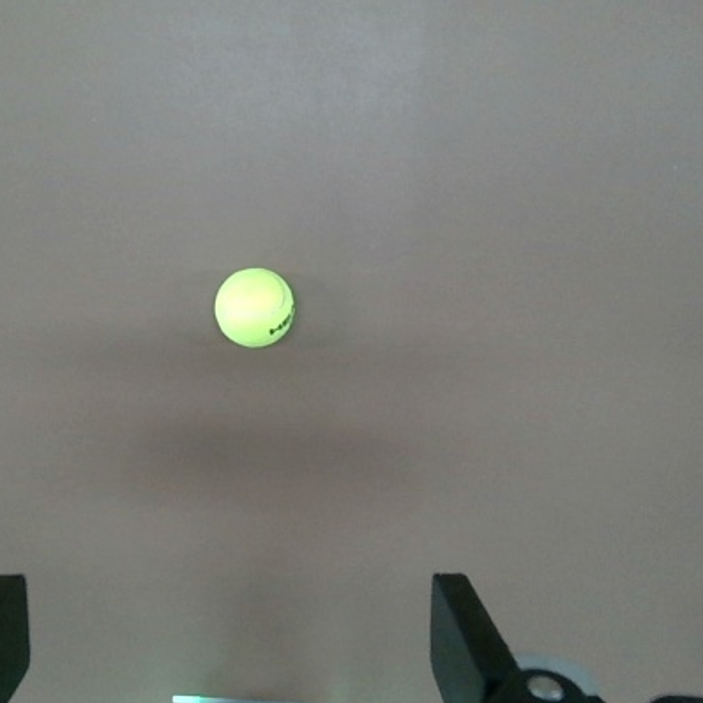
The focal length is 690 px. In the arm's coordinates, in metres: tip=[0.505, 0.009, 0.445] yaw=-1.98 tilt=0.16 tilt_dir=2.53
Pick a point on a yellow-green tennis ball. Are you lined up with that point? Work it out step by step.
Yellow-green tennis ball: at (257, 299)
Spot straight below the gripper: (278, 284)
Error right in the picture ≈ -0.018 m
Error up in the picture ≈ -0.009 m
Picture right, in the arm's axes = (cos(yaw), sin(yaw)) = (cos(-1.98), sin(-1.98)) = (-0.398, -0.917)
Picture up, in the arm's axes = (-sin(yaw), cos(yaw)) = (0.917, -0.398)
Move = error right × picture right + error up × picture up = -0.018 × (-0.398, -0.917) + (-0.009) × (0.917, -0.398) = (-0.001, 0.020) m
Goal = tip + move = (0.505, 0.009) + (-0.001, 0.020) = (0.504, 0.029) m
Length of the move = √((-0.001)² + 0.020²) = 0.02002 m
Lined up (within 0.02 m)? 0.02002 ≥ 0.02, so no
